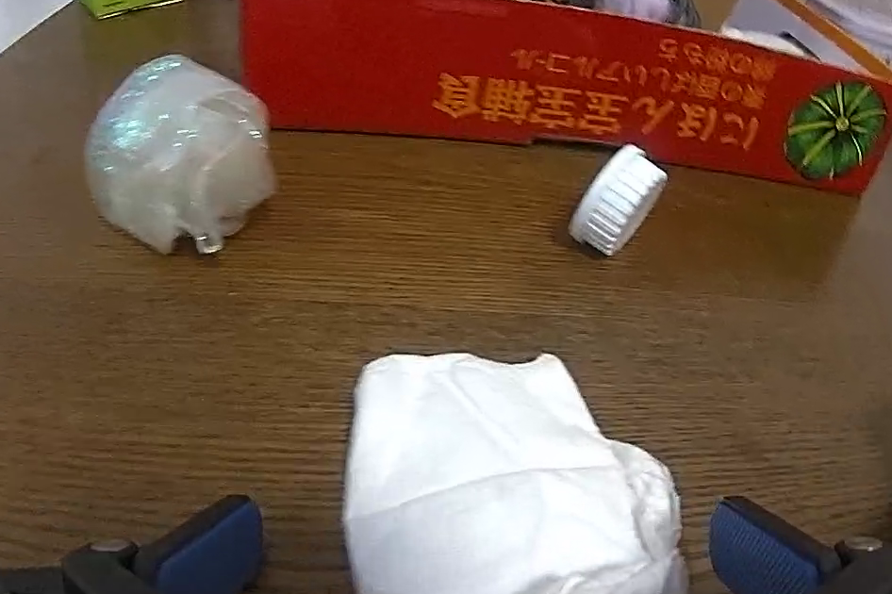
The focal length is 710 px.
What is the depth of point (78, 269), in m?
0.215
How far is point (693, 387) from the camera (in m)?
0.215
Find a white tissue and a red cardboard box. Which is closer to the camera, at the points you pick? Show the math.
White tissue: pixel (514, 541), depth: about 14.1 cm
Red cardboard box: pixel (346, 47), depth: about 27.4 cm
Depths: 14.1 < 27.4
Closer to the camera: white tissue
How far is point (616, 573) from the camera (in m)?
0.131
